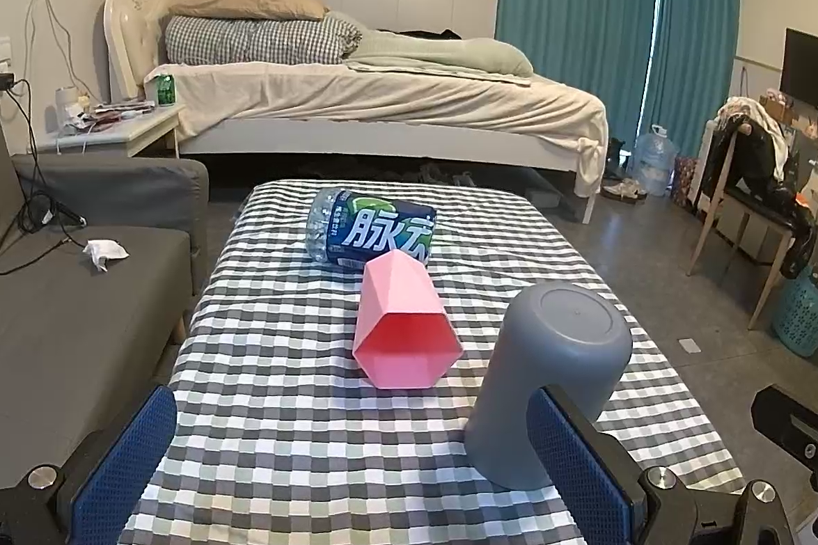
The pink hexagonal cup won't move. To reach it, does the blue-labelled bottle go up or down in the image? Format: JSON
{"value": "down"}
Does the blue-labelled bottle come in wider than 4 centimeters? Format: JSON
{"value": true}
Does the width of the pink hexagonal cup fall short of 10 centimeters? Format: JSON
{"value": true}
